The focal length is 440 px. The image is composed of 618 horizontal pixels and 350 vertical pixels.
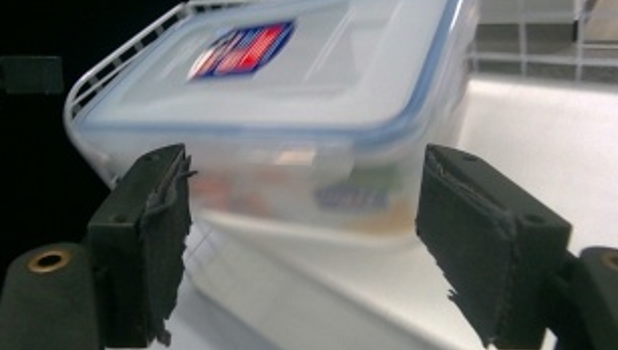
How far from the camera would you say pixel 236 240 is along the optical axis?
1.613 feet

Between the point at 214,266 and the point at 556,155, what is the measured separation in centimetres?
36.4

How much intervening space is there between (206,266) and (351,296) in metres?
0.171

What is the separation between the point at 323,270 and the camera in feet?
1.411

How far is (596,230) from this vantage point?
38.5 centimetres

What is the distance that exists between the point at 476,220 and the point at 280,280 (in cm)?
37.0

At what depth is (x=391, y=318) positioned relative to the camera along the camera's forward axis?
1.235 ft

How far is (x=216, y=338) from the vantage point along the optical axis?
42.5 cm

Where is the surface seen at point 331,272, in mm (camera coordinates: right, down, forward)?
(20, 93, 426)

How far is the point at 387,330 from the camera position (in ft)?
1.218

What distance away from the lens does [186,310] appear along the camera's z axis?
1.507 ft

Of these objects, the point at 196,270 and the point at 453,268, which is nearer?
the point at 453,268

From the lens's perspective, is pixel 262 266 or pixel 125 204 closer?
pixel 125 204

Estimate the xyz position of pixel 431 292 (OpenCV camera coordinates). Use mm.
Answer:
(101, 98, 382)

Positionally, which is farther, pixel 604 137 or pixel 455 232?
pixel 604 137

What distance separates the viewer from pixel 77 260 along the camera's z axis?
66 mm

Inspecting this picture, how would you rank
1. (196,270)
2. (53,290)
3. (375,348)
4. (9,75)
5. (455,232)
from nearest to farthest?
(53,290) < (455,232) < (9,75) < (375,348) < (196,270)

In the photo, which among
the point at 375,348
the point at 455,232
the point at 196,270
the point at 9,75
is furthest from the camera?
the point at 196,270

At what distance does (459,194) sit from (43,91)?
27.7 cm

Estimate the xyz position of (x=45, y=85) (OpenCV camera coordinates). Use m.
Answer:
(-0.172, -0.058, 0.268)

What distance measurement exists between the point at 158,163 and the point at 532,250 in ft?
0.235

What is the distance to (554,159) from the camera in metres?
0.443
